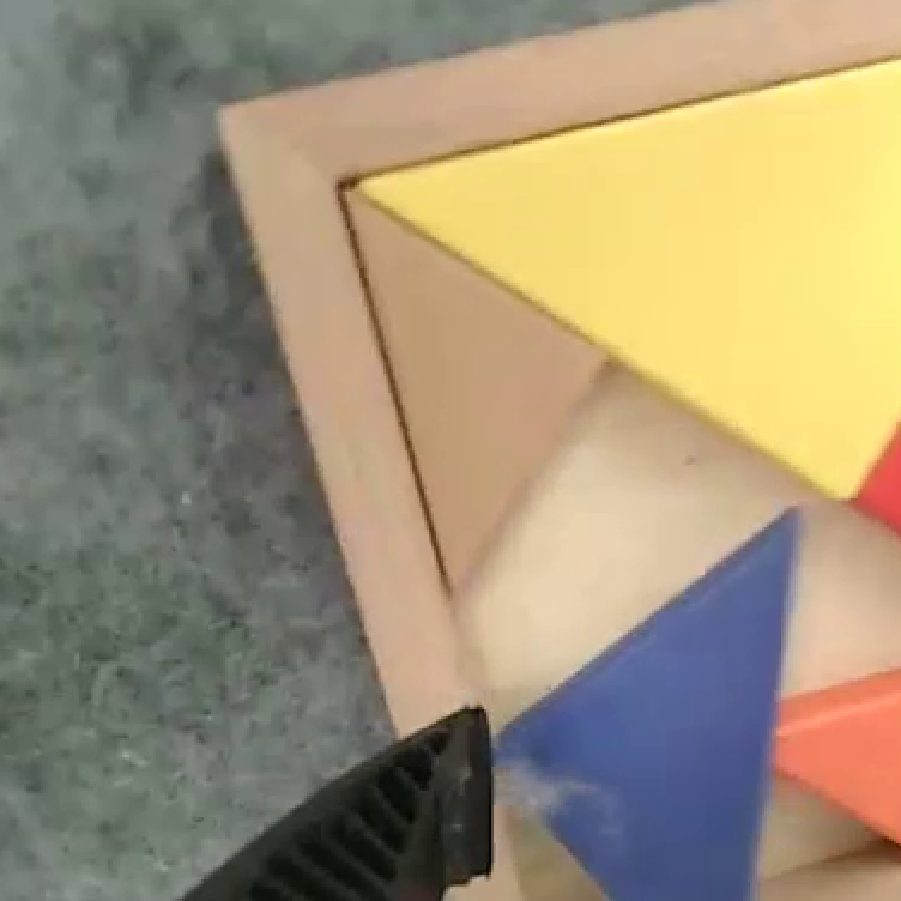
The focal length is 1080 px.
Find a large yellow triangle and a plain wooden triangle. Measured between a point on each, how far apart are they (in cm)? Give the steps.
Large yellow triangle: pixel (782, 250), depth ~ 12.7 cm
Plain wooden triangle: pixel (490, 377), depth ~ 12.5 cm
Offset in the image plane ~ 3.7 cm
Depth offset = 12.7 - 12.5 = 0.2 cm
Distance = sqrt(offset in the image plane**2 + depth offset**2) = sqrt(3.7**2 + 0.2**2) = 3.7 cm
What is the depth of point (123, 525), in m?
0.130
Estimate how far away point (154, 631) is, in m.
0.133
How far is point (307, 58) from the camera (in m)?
0.123
